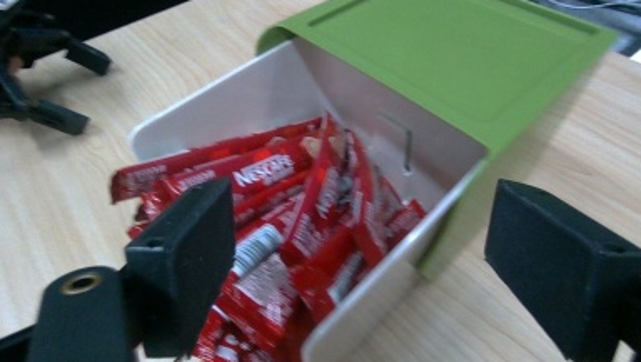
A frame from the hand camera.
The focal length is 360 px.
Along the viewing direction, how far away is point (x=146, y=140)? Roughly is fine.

Around 185 mm.

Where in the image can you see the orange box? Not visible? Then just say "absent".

absent

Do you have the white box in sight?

Yep.

